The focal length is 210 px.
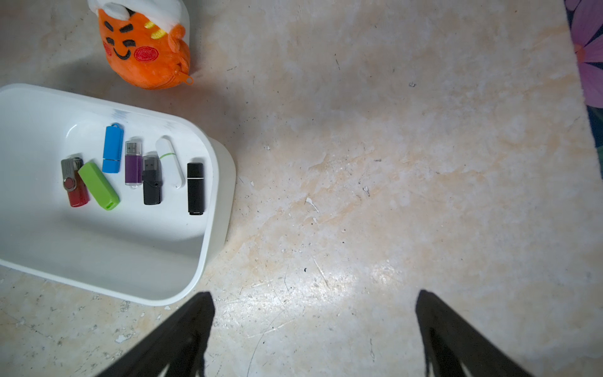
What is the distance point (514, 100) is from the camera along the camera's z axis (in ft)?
0.740

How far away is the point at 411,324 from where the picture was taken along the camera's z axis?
0.243m

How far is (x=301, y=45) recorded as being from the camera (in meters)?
0.242

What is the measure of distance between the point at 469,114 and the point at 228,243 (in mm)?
306

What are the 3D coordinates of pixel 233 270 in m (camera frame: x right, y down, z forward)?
(-0.088, 0.097, 0.259)

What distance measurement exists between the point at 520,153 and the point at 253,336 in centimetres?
36.1

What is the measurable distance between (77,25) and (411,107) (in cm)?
41.7

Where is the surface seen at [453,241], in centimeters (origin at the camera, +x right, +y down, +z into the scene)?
(16.6, 5.8, 23.6)

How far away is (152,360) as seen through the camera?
0.062 m

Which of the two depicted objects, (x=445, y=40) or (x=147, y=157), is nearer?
(x=445, y=40)

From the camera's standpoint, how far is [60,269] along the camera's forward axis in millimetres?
208

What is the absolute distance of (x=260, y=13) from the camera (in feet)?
0.801

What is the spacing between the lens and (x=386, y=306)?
0.803 feet

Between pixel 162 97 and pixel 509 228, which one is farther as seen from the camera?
pixel 162 97

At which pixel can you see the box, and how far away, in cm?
(97,245), 25.0 cm

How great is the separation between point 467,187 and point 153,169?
0.362m

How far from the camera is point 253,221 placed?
254 mm
